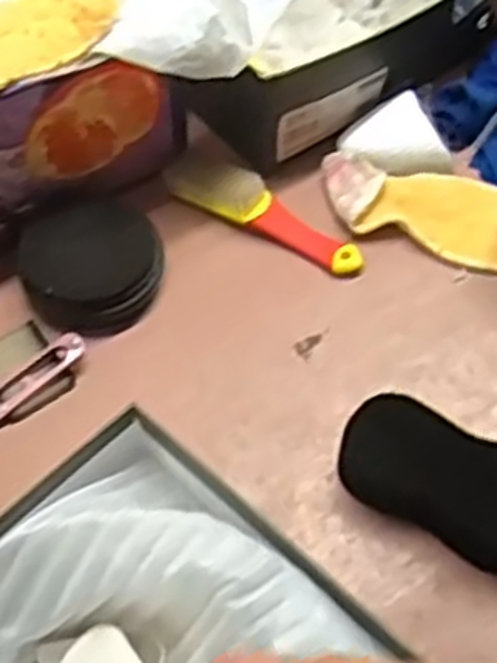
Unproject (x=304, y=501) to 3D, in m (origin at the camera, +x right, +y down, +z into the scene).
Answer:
(0.034, 0.098, 0.626)

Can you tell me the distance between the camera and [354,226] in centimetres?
72.6

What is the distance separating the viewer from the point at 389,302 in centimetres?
70.2

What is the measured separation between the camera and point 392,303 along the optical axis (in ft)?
2.298

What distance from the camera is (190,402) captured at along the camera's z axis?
0.671 metres

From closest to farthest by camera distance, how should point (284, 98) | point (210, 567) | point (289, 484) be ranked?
point (210, 567) < point (289, 484) < point (284, 98)

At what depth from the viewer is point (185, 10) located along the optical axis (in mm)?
636

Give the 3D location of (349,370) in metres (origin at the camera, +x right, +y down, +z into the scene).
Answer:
(0.065, 0.024, 0.670)

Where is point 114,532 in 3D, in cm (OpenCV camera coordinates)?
(-6.4, 9.5, 52.3)

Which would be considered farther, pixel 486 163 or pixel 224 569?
pixel 486 163

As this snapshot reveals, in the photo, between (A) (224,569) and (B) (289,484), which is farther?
(B) (289,484)

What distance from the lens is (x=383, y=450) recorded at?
598 millimetres

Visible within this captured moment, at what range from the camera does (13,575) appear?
518mm

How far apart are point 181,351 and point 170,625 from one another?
8.01 inches

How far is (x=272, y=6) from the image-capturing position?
0.868m

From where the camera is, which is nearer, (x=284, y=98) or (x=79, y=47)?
(x=79, y=47)

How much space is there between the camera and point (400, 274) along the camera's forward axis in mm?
714

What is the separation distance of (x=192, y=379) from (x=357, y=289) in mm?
127

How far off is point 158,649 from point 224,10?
1.266ft

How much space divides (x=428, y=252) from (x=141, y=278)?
20.1 cm

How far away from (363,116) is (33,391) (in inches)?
12.33

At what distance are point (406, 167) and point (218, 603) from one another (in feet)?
1.186

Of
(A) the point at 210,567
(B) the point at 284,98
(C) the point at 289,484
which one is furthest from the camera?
(B) the point at 284,98
